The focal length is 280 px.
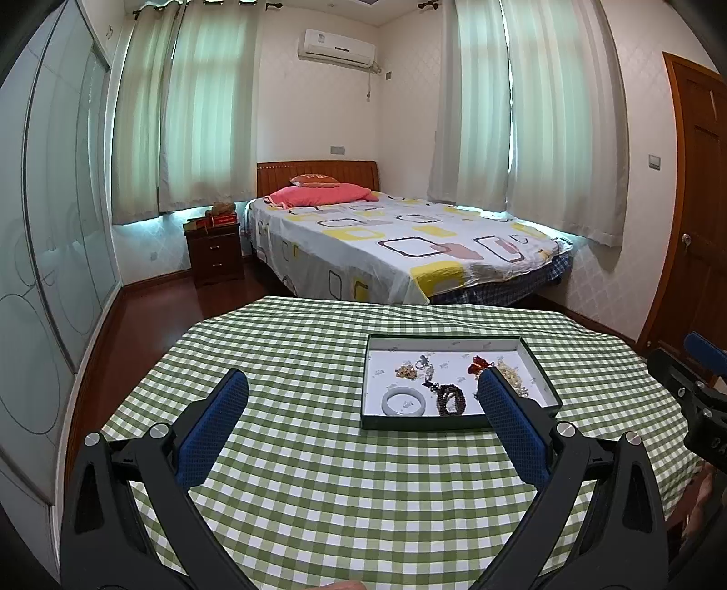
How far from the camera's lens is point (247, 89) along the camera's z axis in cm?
181.0

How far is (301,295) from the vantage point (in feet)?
4.751

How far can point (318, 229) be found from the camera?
1.266m

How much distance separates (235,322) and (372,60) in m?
3.169

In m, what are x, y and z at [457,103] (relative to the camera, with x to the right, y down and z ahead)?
(0.762, -1.535, 1.800)

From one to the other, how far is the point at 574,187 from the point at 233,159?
2.625 meters

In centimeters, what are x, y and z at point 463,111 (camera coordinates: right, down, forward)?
(78.2, -142.6, 176.9)

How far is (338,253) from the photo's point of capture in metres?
1.060

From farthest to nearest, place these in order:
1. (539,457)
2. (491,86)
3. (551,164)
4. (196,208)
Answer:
(196,208) → (491,86) → (551,164) → (539,457)

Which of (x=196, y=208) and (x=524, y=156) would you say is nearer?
(x=524, y=156)

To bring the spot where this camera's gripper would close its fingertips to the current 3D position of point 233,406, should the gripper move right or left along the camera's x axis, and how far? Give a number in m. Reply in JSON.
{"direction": "left", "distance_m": 0.051}

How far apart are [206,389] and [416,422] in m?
0.364

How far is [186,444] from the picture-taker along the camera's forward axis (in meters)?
0.063

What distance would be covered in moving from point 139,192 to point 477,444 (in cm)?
259.0

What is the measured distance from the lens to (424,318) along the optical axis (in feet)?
2.302

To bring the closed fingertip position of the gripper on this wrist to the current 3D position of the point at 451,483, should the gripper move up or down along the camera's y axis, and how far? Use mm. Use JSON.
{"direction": "down", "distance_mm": 210}

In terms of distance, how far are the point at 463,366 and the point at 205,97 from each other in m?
2.669

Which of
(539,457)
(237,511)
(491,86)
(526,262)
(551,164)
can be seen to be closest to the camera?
(539,457)

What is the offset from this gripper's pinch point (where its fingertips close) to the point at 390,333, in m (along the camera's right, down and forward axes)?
(0.059, 0.056, 0.485)

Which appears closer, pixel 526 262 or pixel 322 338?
pixel 322 338

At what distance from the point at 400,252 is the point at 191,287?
1.918 metres

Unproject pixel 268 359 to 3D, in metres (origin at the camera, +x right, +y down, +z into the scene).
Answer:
(-0.188, 0.132, 0.519)

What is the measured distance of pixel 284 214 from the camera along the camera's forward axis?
1.763 m

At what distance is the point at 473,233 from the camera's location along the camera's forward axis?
1329mm

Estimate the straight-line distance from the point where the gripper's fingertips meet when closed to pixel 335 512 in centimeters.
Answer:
25.6

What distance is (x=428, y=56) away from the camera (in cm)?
192.8

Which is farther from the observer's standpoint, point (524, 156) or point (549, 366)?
point (524, 156)
